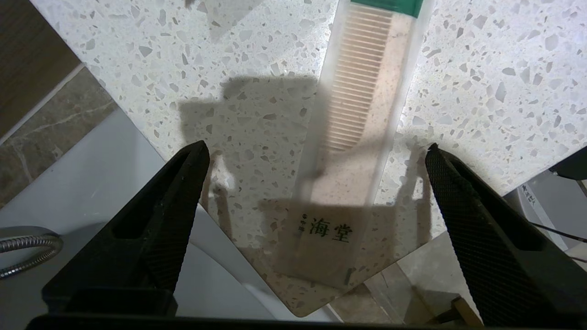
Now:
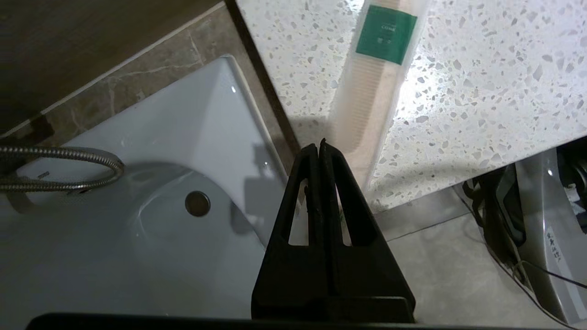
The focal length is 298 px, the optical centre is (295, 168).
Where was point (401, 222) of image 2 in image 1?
hidden
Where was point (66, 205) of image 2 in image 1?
[11, 286]
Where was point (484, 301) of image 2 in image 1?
hidden
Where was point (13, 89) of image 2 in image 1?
out of view
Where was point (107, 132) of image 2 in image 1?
[27, 205]
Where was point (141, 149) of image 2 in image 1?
[74, 213]
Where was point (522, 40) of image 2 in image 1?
[472, 56]
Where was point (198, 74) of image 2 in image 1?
[114, 117]
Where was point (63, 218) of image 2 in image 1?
[13, 299]
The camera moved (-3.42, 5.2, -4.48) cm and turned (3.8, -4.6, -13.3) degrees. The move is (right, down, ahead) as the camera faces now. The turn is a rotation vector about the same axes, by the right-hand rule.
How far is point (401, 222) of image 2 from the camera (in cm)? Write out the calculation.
Same point in image 1: hidden, so can't triangulate
Depth: about 106.7 cm
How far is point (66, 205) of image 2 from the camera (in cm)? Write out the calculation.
Same point in image 1: (11, 286)
Lens distortion: small
With the camera's turn undone = (11, 286) rotated by (-3.8, 4.6, 13.3) degrees = (28, 237)
Parallax in x = 28 - 66 = -38 px
Pixels from centre = 28 - 295 = -267 px
Depth = (focal length * move right - pixels from centre * move ahead) / parallax = (298 * (-3.42) - (-267) * (-4.48)) / (-38) = (-1019.16 - 1196.16) / (-38) = -2215.32 / (-38) = 58.3 cm
